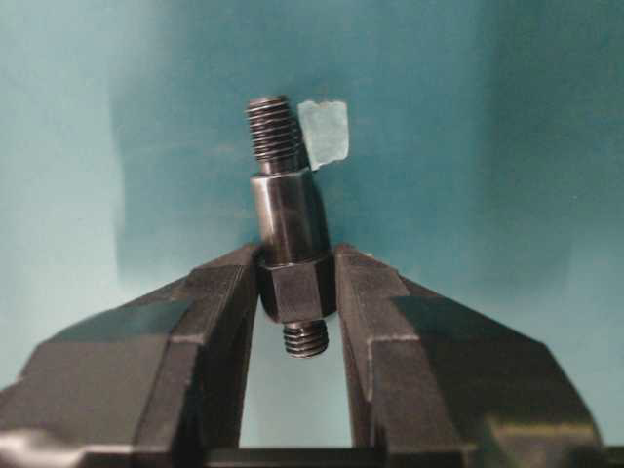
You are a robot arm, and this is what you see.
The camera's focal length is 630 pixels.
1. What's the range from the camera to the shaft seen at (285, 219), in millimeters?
That's 159mm.
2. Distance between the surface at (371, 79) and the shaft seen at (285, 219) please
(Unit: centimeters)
I get 4.0cm.
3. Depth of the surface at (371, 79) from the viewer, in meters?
Depth: 0.150m.
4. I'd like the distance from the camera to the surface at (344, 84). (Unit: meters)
0.151m, roughly.
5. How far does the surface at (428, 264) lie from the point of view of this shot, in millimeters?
165mm, roughly.
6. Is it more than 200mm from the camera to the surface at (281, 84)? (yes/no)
no
